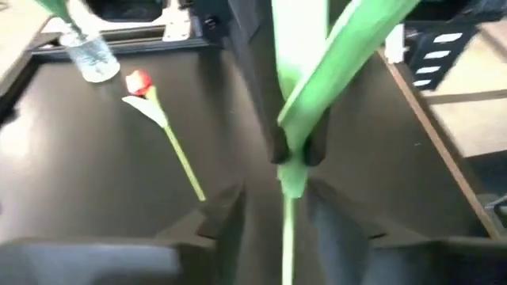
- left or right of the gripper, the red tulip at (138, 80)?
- left
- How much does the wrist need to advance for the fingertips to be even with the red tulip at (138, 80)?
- 36.9 centimeters
